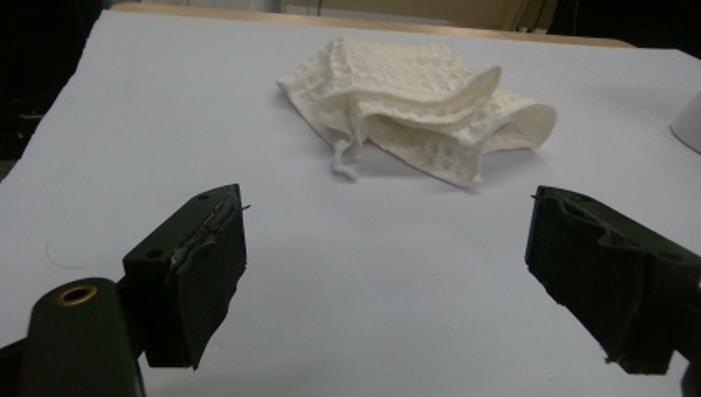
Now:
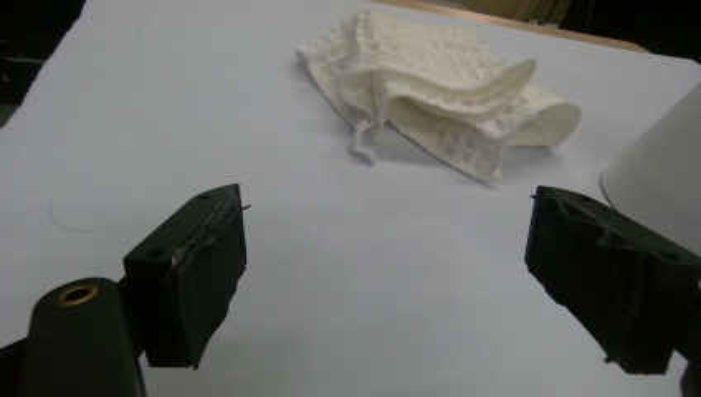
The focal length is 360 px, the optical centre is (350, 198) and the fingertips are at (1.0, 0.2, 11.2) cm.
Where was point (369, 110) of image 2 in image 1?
[347, 130]
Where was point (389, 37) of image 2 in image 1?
[361, 60]
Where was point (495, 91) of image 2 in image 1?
[466, 100]
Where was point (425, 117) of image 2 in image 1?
[404, 131]
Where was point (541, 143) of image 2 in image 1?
[523, 145]
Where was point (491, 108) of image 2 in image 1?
[463, 116]
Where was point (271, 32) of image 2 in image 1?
[254, 66]
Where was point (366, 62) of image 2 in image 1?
[339, 85]
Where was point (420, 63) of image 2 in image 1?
[392, 81]
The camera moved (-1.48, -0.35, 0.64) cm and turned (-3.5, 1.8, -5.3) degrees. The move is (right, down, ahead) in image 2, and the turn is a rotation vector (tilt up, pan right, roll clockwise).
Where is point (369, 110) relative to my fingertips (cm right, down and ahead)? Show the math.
Match in image 1: (347, 130)
Lens distortion: small
With the camera's turn undone = (347, 130) rotated by (3.5, -1.8, 5.3) degrees = (343, 106)
Parallax in x = 343 - 369 = -26 px
Pixels from centre = 343 - 350 = -7 px
Depth = (focal length * move right - pixels from centre * move ahead) / parallax = (360 * (-1.48) - (-7) * 0.64) / (-26) = (-532.8 - (-4.48)) / (-26) = -528.32 / (-26) = 20.3 cm
Right of the camera = (x - centre x) * depth / focal length = (369 - 350) * 20.3 / 360 = 1.1 cm
Down from the camera = (y - centre y) * depth / focal length = (110 - 198) * 20.3 / 360 = -5.0 cm
Offset = (right, down, depth) - fingertips = (1.1, -5.0, 20.3) - (1.0, 0.2, 11.2) = (0.1, -5.2, 9.1) cm
Between the fingers? no
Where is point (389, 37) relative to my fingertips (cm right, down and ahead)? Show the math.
Match in image 1: (361, 60)
Lens distortion: small
With the camera's turn undone = (361, 60) rotated by (3.5, -1.8, 5.3) degrees = (364, 35)
Parallax in x = 364 - 389 = -25 px
Pixels from centre = 364 - 350 = 14 px
Depth = (focal length * move right - pixels from centre * move ahead) / parallax = (360 * (-1.48) - 14 * 0.64) / (-25) = (-532.8 - 8.96) / (-25) = -541.76 / (-25) = 21.7 cm
Right of the camera = (x - centre x) * depth / focal length = (389 - 350) * 21.7 / 360 = 2.4 cm
Down from the camera = (y - centre y) * depth / focal length = (37 - 198) * 21.7 / 360 = -9.7 cm
Offset = (right, down, depth) - fingertips = (2.4, -9.7, 21.7) - (1.0, 0.2, 11.2) = (1.4, -9.9, 10.5) cm
Between the fingers? no
